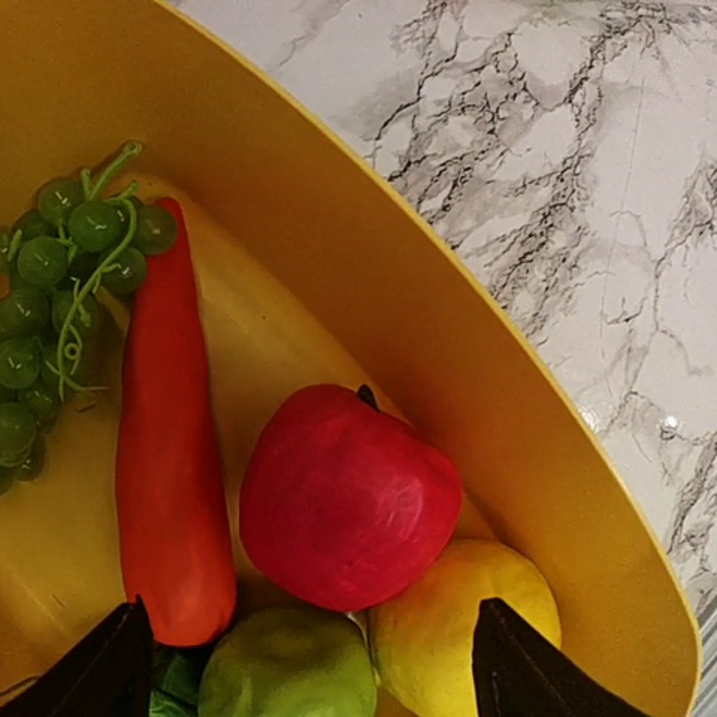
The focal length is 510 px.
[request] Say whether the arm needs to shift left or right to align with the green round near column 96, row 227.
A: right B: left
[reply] B
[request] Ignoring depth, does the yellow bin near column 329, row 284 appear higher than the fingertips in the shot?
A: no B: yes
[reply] B
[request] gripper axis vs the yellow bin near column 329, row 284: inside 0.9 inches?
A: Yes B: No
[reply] B
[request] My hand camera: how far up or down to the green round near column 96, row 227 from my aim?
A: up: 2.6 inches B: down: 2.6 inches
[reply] A
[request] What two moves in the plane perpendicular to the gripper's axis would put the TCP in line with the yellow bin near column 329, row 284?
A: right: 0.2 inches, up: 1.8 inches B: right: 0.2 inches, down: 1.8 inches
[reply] A
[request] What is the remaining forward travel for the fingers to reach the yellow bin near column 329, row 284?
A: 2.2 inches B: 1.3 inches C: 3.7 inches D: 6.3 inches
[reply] C
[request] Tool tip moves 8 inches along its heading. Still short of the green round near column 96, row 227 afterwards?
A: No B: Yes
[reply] A
